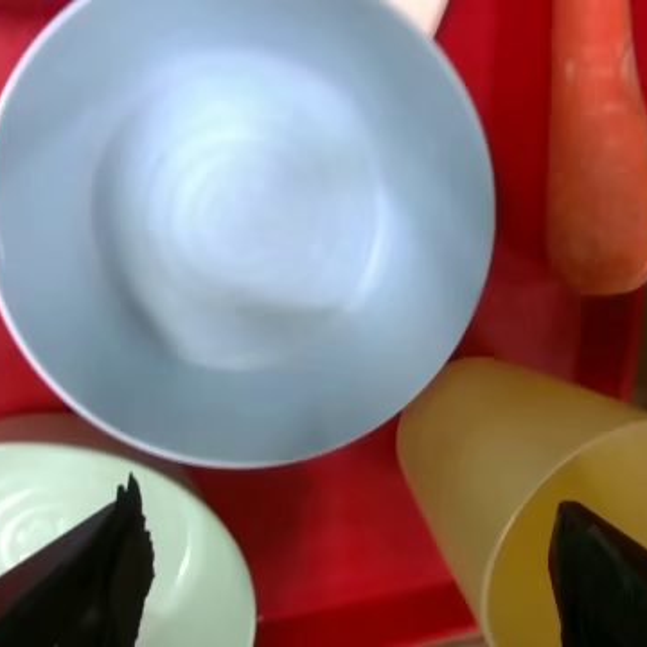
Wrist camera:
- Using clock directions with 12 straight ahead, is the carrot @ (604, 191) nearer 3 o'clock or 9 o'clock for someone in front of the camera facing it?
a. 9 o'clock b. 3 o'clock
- a. 9 o'clock
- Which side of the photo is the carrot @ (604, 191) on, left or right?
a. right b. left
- a. right
